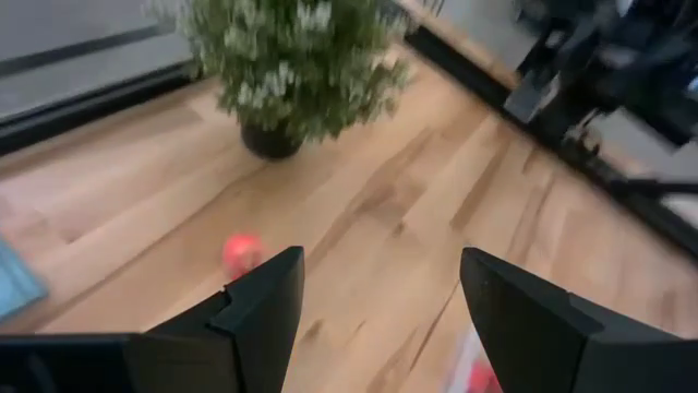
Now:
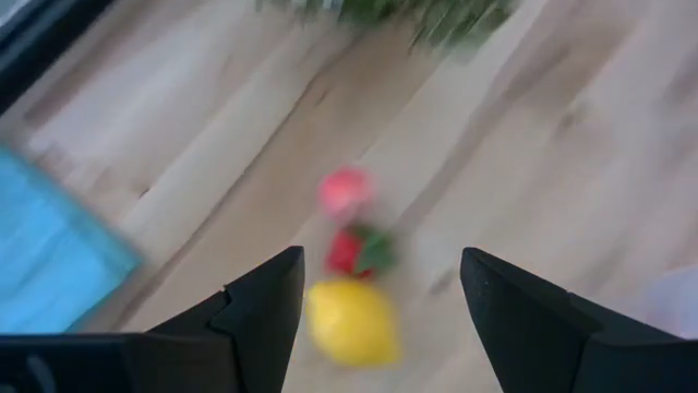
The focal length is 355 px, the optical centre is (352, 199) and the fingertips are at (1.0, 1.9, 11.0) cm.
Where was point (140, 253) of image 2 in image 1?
[49, 287]
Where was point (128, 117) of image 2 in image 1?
[79, 188]
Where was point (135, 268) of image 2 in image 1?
[41, 297]
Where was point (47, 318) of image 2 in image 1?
out of view
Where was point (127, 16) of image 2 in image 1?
[110, 126]
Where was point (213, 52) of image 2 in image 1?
[162, 158]
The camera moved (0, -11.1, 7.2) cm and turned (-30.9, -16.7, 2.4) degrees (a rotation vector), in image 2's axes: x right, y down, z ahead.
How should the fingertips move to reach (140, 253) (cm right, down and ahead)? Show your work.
Match in image 1: (49, 287)
Lens distortion: small
Without the rotation = (49, 287) rotated by (30.9, 16.7, -2.4) degrees = (194, 100)
Shift in y = 100 - 253 = -153 px
Pixels from centre = 100 - 199 = -99 px
Depth = (focal length · move down - pixels from centre · move ahead) / shift = (355 · (-11.1) - (-99) · 7.2) / (-153) = (-3940.5 - (-712.8)) / (-153) = -3227.7 / (-153) = 21.1 cm
Right of the camera ≈ -12.8 cm
Down from the camera ≈ 3.2 cm
From the fingertips = (right, down, depth) - fingertips = (-12.8, 3.2, 21.1) - (1.0, 1.9, 11.0) = (-13.8, 1.3, 10.1) cm
Between the fingers? no
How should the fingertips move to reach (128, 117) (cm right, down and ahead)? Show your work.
Match in image 1: (79, 188)
Lens distortion: small
Without the rotation = (79, 188) rotated by (30.9, 16.7, -2.4) degrees = (186, 2)
Shift in y = 2 - 117 = -115 px
Pixels from centre = 2 - 199 = -197 px
Depth = (focal length · move down - pixels from centre · move ahead) / shift = (355 · (-11.1) - (-197) · 7.2) / (-115) = (-3940.5 - (-1418.4)) / (-115) = -2522.1 / (-115) = 21.9 cm
Right of the camera ≈ -14.0 cm
Down from the camera ≈ -5.2 cm
From the fingertips = (right, down, depth) - fingertips = (-14.0, -5.2, 21.9) - (1.0, 1.9, 11.0) = (-15.0, -7.1, 10.9) cm
Between the fingers? no
